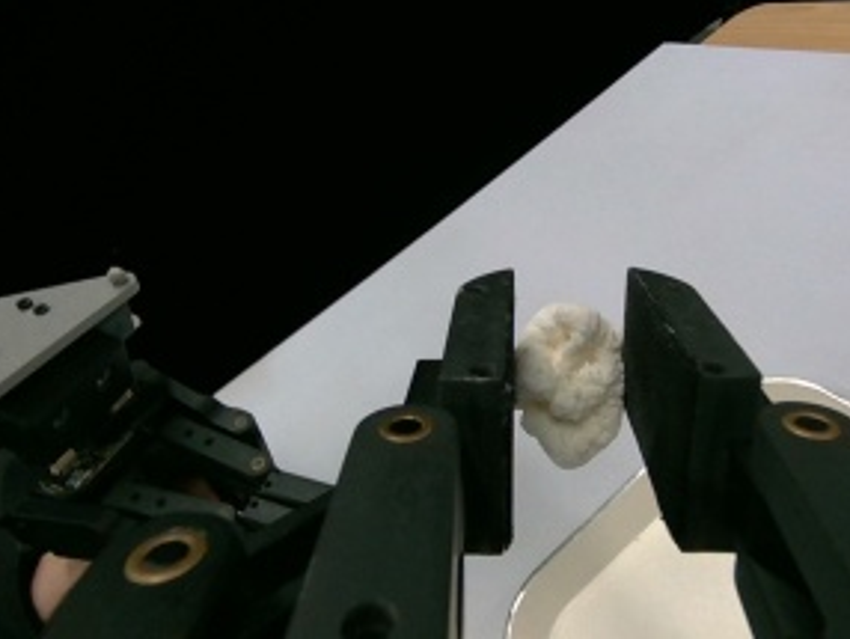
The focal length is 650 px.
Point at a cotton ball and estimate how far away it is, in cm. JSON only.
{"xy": [566, 349], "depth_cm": 9.3}
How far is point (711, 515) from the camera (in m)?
0.08
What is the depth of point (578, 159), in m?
0.51
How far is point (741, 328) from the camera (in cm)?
29.9
